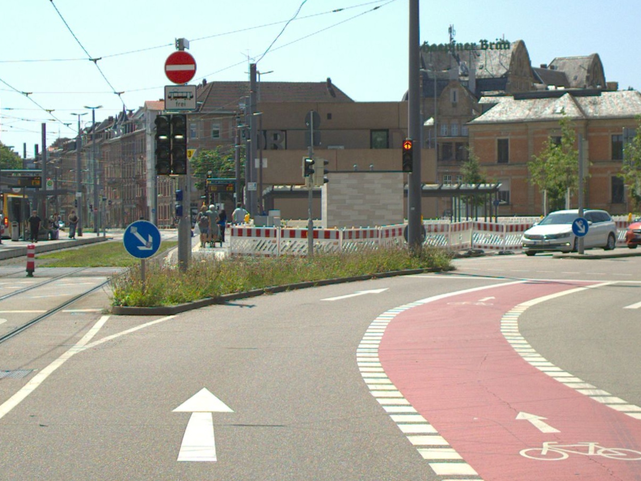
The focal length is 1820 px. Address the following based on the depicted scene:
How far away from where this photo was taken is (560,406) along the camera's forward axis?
608 inches

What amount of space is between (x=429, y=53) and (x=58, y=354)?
2614cm

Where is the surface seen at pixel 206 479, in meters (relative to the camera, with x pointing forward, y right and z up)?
(11.07, -0.70, -1.44)

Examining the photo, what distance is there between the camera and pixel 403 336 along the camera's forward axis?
951 inches

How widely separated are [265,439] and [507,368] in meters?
6.82

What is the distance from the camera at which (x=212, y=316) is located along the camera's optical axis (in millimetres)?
27608

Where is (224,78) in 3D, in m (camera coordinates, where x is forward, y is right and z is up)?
(32.45, -1.71, 2.87)

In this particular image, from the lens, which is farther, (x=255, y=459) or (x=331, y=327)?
(x=331, y=327)

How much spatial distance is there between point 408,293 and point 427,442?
22.5 metres

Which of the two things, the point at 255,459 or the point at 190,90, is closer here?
the point at 255,459

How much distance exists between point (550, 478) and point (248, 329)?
554 inches

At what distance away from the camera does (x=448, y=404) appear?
1568 centimetres

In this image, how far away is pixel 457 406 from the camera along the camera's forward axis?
1543cm

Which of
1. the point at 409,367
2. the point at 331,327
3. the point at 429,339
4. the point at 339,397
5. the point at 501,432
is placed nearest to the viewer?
the point at 501,432

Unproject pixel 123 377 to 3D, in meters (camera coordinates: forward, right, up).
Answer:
(17.63, -1.91, -1.32)

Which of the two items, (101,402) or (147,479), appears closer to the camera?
(147,479)

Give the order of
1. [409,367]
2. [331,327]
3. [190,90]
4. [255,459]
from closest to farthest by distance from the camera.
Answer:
[255,459]
[409,367]
[331,327]
[190,90]

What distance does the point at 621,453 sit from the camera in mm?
12339

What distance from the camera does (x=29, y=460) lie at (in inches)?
464

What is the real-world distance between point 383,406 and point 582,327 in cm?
1135

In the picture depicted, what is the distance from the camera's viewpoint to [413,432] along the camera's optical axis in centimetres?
1348

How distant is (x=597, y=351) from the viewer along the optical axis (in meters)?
22.1

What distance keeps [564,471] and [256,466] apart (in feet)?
6.34
